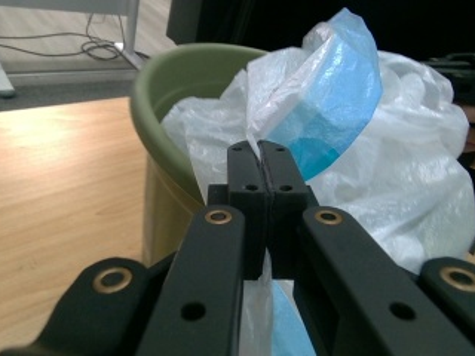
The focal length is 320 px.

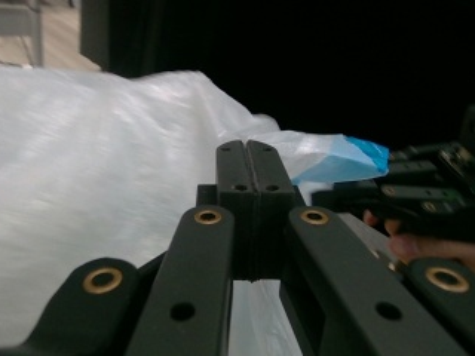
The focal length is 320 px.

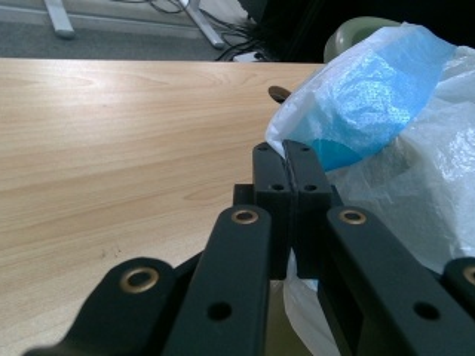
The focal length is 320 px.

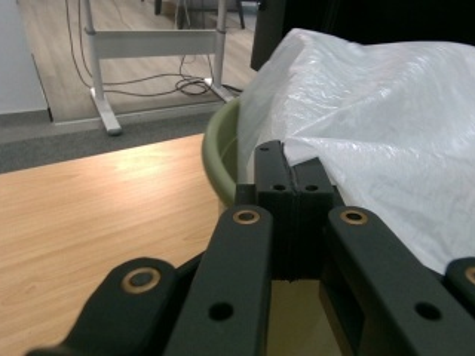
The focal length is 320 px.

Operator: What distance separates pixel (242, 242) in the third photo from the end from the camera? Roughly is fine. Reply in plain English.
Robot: The depth is 0.1 m.
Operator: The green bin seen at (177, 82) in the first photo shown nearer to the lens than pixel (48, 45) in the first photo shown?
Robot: Yes
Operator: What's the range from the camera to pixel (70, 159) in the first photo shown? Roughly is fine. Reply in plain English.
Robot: About 0.4 m from the camera.
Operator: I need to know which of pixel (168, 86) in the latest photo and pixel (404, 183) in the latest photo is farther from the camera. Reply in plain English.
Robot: Pixel (168, 86) in the latest photo, it's more distant.
